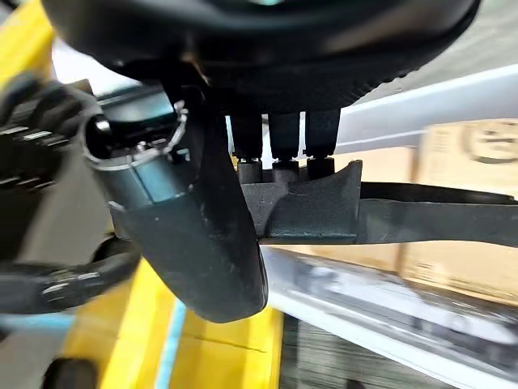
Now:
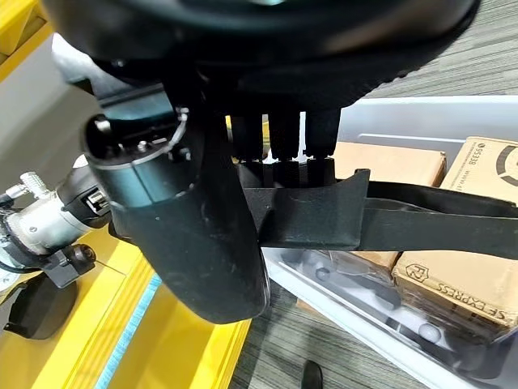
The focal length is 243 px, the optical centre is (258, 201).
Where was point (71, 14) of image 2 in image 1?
on the gripper
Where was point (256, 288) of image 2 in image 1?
on the gripper
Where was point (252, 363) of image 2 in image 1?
out of view
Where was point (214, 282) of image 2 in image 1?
on the gripper
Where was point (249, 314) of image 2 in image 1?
on the gripper
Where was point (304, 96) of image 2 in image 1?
on the gripper
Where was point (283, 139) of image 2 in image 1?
on the gripper
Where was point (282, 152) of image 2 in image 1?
on the gripper
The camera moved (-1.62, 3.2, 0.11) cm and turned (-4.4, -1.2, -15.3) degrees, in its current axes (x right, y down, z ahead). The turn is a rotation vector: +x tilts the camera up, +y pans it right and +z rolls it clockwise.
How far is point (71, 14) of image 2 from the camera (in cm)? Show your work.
Same point in image 1: it moves with the camera, so can't triangulate
Depth: about 5.4 cm
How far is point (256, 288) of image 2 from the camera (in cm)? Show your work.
Same point in image 1: it moves with the camera, so can't triangulate
Depth: about 9.5 cm
